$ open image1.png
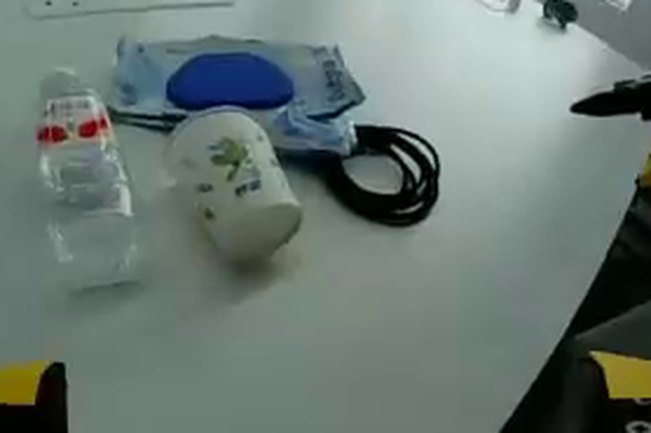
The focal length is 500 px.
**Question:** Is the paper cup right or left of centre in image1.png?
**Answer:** Left.

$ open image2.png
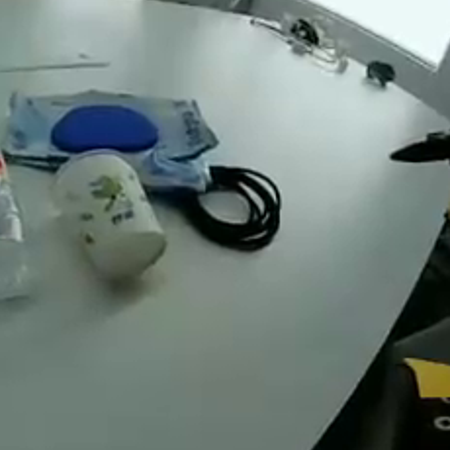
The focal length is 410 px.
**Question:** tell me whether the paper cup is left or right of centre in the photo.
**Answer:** Left.

